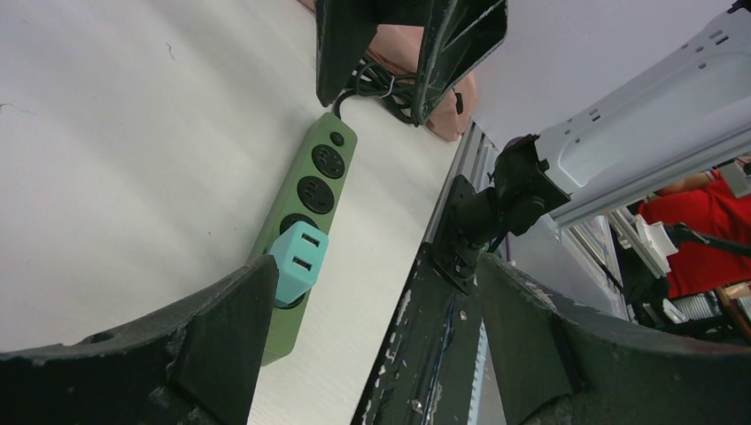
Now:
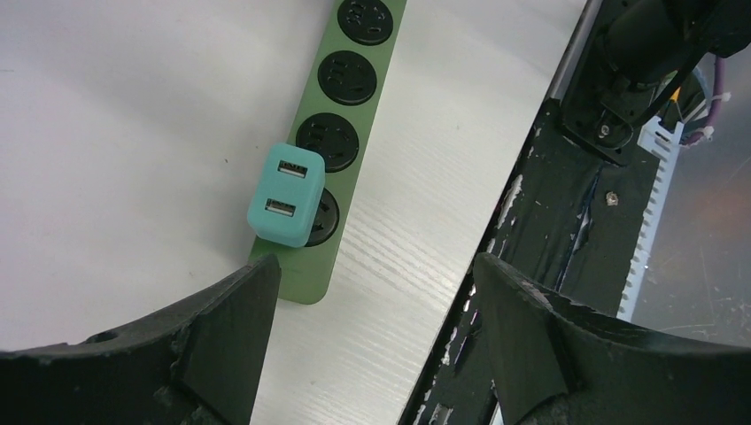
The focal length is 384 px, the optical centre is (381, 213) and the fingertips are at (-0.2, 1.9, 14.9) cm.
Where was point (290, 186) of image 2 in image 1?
[309, 251]
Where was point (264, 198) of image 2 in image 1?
[292, 255]
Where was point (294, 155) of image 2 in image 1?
[312, 231]
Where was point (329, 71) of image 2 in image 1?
[304, 187]
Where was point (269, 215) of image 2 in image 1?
[294, 267]
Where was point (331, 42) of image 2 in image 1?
[307, 169]
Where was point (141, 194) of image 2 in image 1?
[133, 244]
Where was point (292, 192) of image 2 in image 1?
[310, 255]
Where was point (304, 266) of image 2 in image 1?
[278, 324]
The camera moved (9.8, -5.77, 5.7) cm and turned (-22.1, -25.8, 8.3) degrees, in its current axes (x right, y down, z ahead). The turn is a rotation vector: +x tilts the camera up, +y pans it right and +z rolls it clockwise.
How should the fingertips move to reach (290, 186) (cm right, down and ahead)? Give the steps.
In image 1: (309, 251)
Lens distortion: small
Without the rotation = (309, 251) rotated by (22.1, 25.8, -8.3) degrees = (483, 94)
Shift in x = 483 - 290 = 193 px
Pixels from centre = 483 - 381 = 102 px
Depth = (focal length * move right - pixels from centre * move ahead) / shift = (384 * 9.8 - 102 * 5.7) / 193 = (3763.2 - 581.4) / 193 = 3181.8 / 193 = 16.5 cm
Right of the camera = (x - centre x) * depth / focal length = (290 - 381) * 16.5 / 384 = -3.9 cm
Down from the camera = (y - centre y) * depth / focal length = (186 - 213) * 16.5 / 384 = -1.2 cm
Offset = (right, down, depth) - fingertips = (-3.9, -1.2, 16.5) - (-0.2, 1.9, 14.9) = (-3.7, -3.1, 1.6) cm
Is that point where the fingertips would close? no
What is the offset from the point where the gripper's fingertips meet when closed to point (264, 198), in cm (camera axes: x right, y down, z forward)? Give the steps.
In image 1: (292, 255)
Lens distortion: small
Without the rotation = (292, 255) rotated by (22.1, 25.8, -8.3) degrees = (465, 102)
Shift in x = 465 - 264 = 201 px
Pixels from centre = 465 - 381 = 84 px
Depth = (focal length * move right - pixels from centre * move ahead) / shift = (384 * 9.8 - 84 * 5.7) / 201 = (3763.2 - 478.8) / 201 = 3284.4 / 201 = 16.3 cm
Right of the camera = (x - centre x) * depth / focal length = (264 - 381) * 16.3 / 384 = -5.0 cm
Down from the camera = (y - centre y) * depth / focal length = (198 - 213) * 16.3 / 384 = -0.6 cm
Offset = (right, down, depth) - fingertips = (-5.0, -0.6, 16.3) - (-0.2, 1.9, 14.9) = (-4.8, -2.5, 1.4) cm
Is that point where the fingertips would close? no
